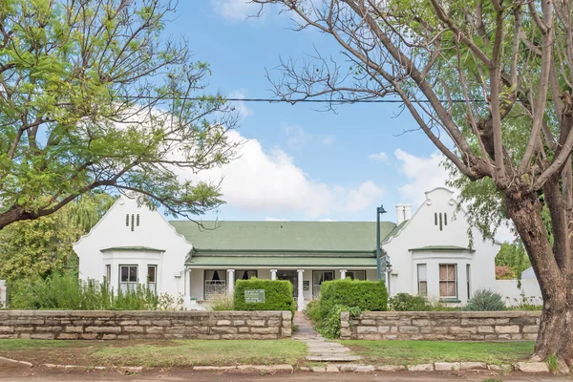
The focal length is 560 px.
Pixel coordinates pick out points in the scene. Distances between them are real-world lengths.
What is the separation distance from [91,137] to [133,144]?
0.88 metres

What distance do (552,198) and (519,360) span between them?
11.2 feet

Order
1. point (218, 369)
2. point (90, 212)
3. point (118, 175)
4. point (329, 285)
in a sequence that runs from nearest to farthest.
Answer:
1. point (218, 369)
2. point (118, 175)
3. point (329, 285)
4. point (90, 212)

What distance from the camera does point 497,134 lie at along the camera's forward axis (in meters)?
10.6

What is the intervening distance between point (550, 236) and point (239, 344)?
12768 mm

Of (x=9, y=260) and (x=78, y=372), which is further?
(x=9, y=260)

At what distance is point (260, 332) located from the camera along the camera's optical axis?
14.9 metres

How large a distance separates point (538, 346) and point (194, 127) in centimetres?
890

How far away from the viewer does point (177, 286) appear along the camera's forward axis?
30.8 metres

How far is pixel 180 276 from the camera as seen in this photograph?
3080cm

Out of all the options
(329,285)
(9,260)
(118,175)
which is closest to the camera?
(118,175)

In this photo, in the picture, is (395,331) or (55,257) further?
(55,257)

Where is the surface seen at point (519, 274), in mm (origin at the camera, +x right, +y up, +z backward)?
(9981, -3587, -24000)

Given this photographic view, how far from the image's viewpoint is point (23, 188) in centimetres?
1087

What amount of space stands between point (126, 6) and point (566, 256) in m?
10.9

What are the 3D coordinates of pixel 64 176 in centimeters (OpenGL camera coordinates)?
(-470, 31, -1184)

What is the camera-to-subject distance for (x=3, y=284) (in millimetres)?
23125

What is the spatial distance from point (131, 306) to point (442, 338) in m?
8.69

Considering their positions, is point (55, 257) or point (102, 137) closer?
point (102, 137)

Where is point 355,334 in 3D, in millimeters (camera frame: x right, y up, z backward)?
(1879, -3900, -15172)

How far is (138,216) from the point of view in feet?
104

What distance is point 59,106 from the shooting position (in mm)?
11141

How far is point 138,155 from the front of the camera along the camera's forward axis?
40.1 ft
